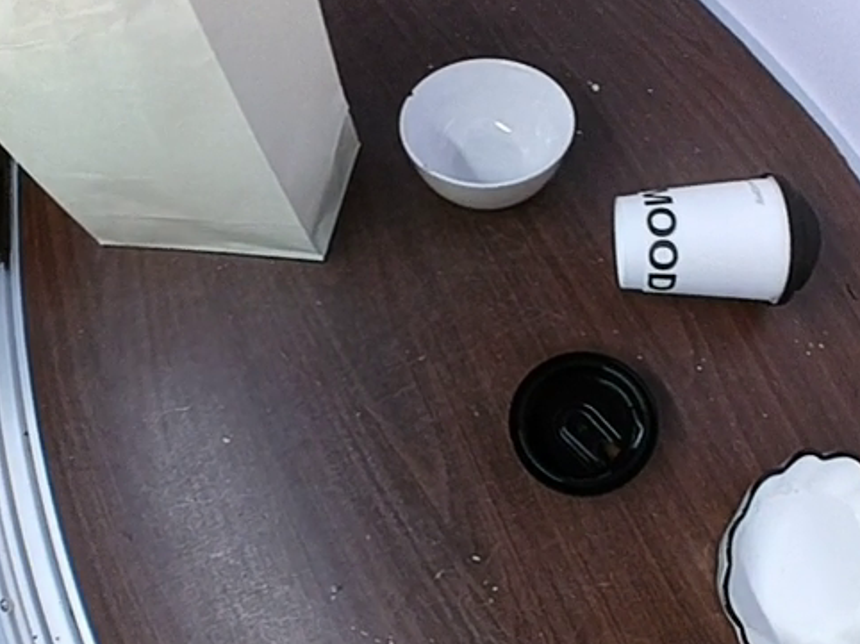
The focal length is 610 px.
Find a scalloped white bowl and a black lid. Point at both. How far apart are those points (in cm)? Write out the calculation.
Scalloped white bowl: at (816, 577), depth ≈ 34.1 cm
Black lid: at (582, 414), depth ≈ 37.5 cm
Difference across the image ≈ 18.6 cm
Depth difference = 37.5 − 34.1 = 3.4 cm
Total distance = √(difference across the image² + depth difference²) = √(18.6² + 3.4²) = 18.9 cm
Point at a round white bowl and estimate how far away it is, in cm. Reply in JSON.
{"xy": [487, 125], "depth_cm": 42.7}
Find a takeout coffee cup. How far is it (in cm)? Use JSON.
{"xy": [734, 238], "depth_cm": 35.0}
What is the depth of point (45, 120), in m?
0.256
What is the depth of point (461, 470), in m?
0.371
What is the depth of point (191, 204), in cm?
34.7
